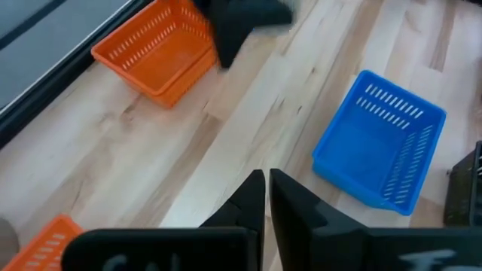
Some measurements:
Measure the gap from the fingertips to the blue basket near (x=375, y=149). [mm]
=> 281 millimetres
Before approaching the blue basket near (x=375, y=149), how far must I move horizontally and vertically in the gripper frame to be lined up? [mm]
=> right 170 millimetres / down 73 millimetres
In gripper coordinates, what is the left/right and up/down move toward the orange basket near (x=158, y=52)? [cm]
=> left 14.0 centimetres / up 5.2 centimetres
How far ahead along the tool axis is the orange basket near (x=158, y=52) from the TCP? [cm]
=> 29.5 centimetres
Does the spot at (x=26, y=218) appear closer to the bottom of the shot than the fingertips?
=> yes
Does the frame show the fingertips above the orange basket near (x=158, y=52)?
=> no
